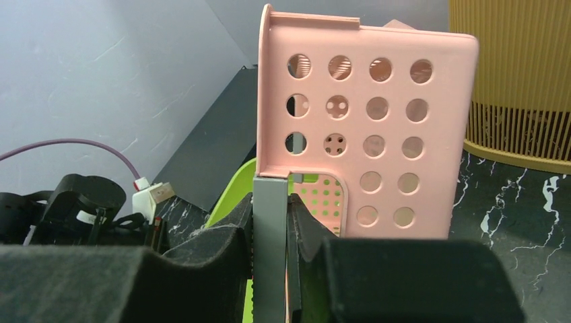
(1) Guess how far point column 236, row 83 is from the lens. Report lengths in mm.
Solution: It's 897 mm away.
(2) depth of point column 400, row 159
Report lengths in mm.
Solution: Roughly 119 mm.
(3) In this image, which is closer: point column 542, row 33 or point column 124, row 232?
Solution: Point column 542, row 33.
(4) how far apart point column 542, row 36 and point column 236, row 83
Report lengths in mm.
Solution: Estimated: 751 mm.
(5) Kindly provide the distance between point column 124, row 232 and point column 540, row 85. Report lengths in mm.
Solution: ~541 mm
